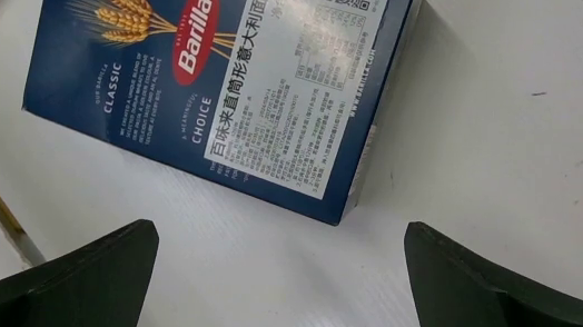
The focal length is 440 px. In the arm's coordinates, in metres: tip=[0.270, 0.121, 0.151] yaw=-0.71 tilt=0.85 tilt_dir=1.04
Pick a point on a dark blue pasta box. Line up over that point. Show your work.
Dark blue pasta box: pixel (217, 43)
Spot straight below the gripper: (311, 208)
Error right in the image ≈ -0.047 m
Error up in the image ≈ 0.082 m
Image right, in the arm's axes = (cos(yaw), sin(yaw)) = (cos(-0.71), sin(-0.71)) = (0.758, -0.652)
Image up, in the arm's axes = (-sin(yaw), cos(yaw)) = (0.652, 0.758)
Move = error right × image right + error up × image up = -0.047 × (0.758, -0.652) + 0.082 × (0.652, 0.758) = (0.018, 0.093) m
Goal = tip + move = (0.270, 0.121) + (0.018, 0.093) = (0.288, 0.214) m
Distance to move = √(0.018² + 0.093²) = 0.095 m
Lined up before the move (within 0.02 m)? 0.095 ≥ 0.02, so no
